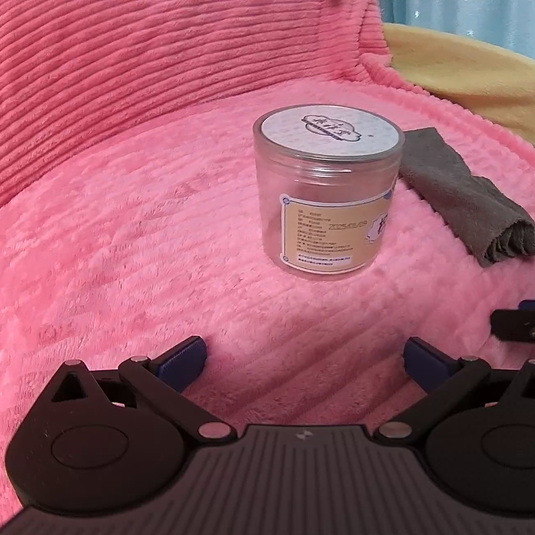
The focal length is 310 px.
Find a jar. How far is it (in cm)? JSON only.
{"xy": [327, 164], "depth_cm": 13.9}
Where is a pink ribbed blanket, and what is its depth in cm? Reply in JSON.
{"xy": [131, 247], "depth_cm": 21.1}
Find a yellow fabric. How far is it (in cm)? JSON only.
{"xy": [524, 95], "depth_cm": 36.1}
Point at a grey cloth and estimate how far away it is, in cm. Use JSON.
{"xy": [496, 231], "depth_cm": 16.8}
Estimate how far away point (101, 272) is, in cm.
19.2
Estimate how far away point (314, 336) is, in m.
0.162
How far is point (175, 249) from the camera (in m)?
0.212
